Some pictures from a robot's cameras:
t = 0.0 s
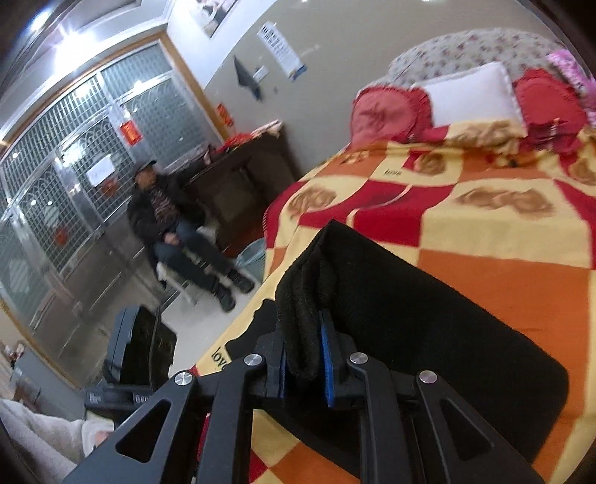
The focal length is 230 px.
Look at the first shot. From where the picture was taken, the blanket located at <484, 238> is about 8.1 in away.
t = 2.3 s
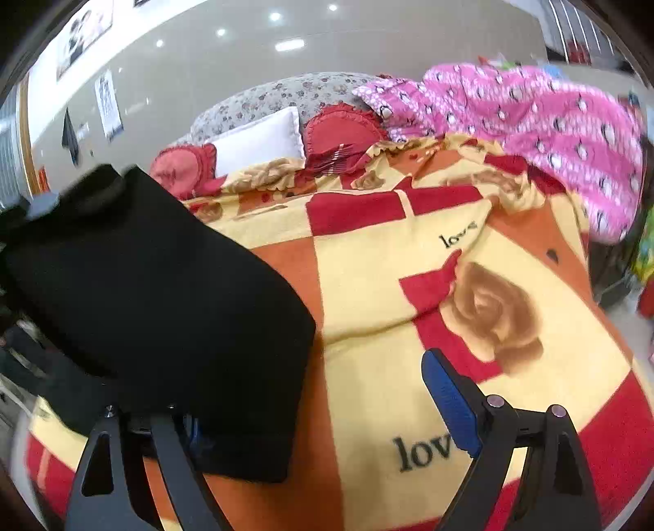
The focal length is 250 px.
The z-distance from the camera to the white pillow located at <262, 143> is 29.5 in.
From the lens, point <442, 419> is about 5.4 in away.
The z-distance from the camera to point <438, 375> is 3.8 in.
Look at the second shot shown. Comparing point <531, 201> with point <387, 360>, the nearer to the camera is point <387, 360>.
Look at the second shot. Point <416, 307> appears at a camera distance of 8.5 in.
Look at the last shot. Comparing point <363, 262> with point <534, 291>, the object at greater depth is point <363, 262>.
